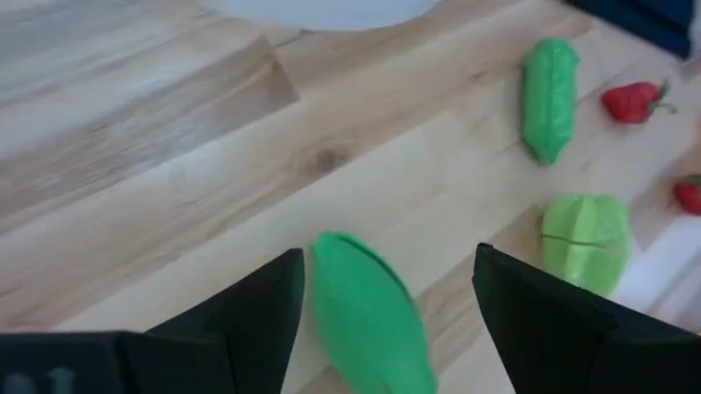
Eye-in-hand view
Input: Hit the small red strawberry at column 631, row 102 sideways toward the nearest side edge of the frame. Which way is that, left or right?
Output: right
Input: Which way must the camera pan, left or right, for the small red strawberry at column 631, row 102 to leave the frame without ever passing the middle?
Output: left
